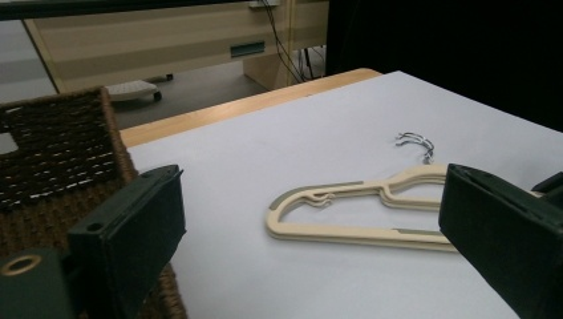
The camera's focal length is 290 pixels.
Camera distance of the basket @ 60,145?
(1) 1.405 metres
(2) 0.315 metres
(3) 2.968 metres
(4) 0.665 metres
(2)

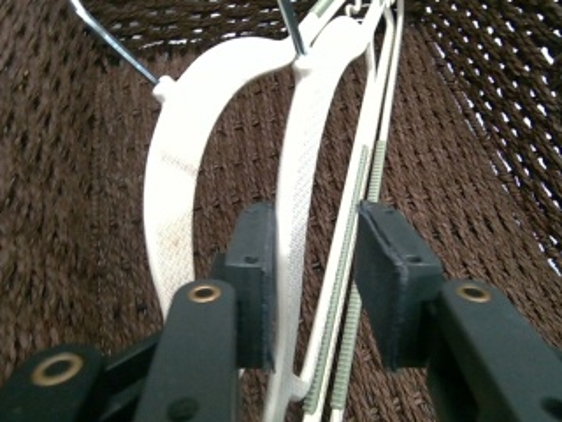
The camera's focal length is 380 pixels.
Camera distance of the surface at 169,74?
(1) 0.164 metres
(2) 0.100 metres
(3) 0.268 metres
(3)

